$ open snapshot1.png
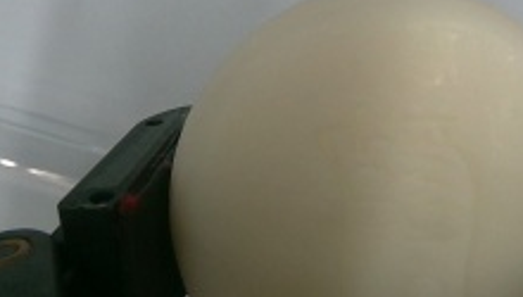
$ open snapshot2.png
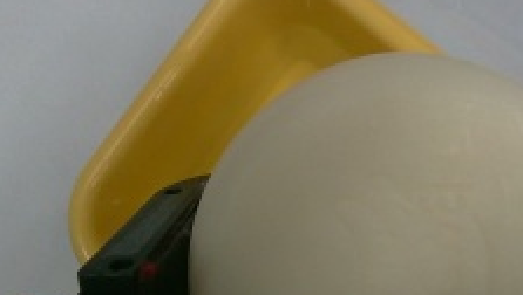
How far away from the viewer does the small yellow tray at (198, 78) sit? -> 12.8 centimeters
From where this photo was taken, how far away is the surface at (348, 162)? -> 6.8 centimeters
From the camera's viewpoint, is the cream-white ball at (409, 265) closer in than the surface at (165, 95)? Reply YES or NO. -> YES
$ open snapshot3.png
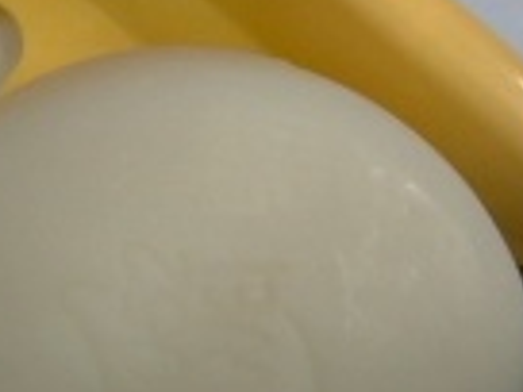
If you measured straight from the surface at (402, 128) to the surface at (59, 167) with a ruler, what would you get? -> 3.0 centimeters
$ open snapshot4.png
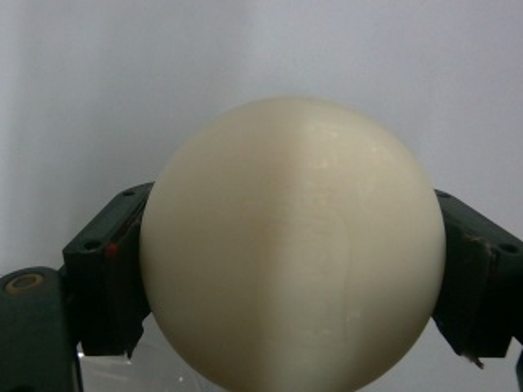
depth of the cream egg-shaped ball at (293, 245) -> 6.7 centimeters
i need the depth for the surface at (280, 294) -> 6.8 centimeters
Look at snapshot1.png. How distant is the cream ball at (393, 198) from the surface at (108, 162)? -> 4.4 centimeters
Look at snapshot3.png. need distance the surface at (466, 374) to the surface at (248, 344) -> 2.0 centimeters
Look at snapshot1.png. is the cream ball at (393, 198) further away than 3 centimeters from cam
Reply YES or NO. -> YES
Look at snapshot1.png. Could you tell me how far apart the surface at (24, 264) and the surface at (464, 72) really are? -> 6.1 centimeters
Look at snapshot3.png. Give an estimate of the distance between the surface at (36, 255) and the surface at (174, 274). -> 1.1 centimeters
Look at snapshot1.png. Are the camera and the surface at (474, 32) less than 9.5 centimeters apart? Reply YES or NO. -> YES
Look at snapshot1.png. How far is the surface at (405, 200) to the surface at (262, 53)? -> 2.8 centimeters
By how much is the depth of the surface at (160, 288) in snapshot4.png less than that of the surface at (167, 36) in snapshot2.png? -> 9.1 centimeters
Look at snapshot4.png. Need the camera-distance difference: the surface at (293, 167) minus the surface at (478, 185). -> -5.6 centimeters
